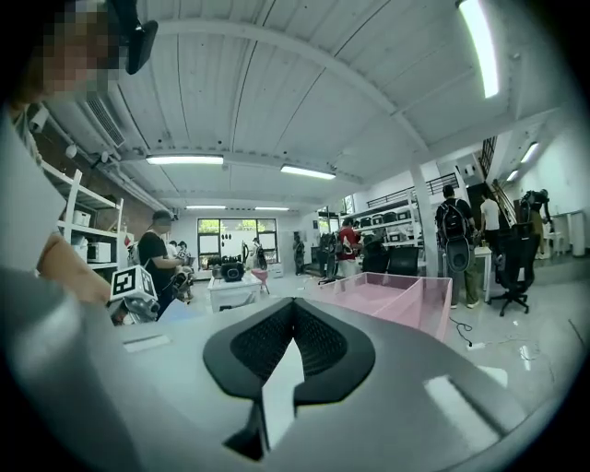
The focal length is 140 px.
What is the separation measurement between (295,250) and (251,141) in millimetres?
4065

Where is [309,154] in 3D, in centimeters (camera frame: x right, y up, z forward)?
(25.7, 148.3, 257.5)

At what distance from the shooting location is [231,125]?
164.2cm

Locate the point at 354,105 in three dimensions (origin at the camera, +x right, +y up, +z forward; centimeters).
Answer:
(78.3, 166.6, 143.3)

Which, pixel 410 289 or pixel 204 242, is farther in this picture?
pixel 204 242

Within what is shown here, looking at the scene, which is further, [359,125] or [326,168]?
[326,168]

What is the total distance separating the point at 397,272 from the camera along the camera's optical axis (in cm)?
182.1

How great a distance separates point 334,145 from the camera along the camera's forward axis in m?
2.318

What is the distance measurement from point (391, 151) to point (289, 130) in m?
2.181

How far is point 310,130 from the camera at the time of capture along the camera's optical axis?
6.351 feet

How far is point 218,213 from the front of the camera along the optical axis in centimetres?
485.6

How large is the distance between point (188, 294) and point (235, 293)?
2.658 metres

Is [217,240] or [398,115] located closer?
[398,115]

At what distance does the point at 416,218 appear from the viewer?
230.6 centimetres

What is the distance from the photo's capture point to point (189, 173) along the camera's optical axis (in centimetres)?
258.7

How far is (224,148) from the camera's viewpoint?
2108mm

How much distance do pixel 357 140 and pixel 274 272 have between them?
15.506 ft

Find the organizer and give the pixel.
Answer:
[387,300]
